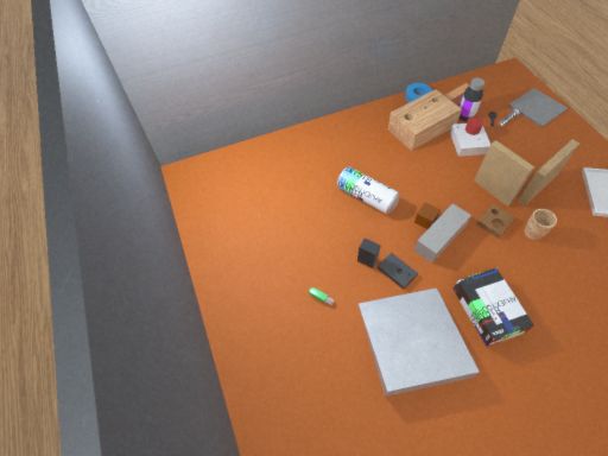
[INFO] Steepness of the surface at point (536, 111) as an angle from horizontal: 0°
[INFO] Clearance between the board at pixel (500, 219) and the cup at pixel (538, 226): 2.4cm
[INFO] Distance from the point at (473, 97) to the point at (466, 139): 10.4cm
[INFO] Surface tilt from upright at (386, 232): 90°
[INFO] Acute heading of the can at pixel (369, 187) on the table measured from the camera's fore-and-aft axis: 49°
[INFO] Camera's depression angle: 57°
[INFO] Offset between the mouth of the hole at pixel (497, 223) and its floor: 1.1cm
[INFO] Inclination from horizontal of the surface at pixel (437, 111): 0°
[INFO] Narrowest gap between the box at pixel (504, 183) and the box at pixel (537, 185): 1.3cm
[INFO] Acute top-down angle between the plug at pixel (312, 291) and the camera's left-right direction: 32°
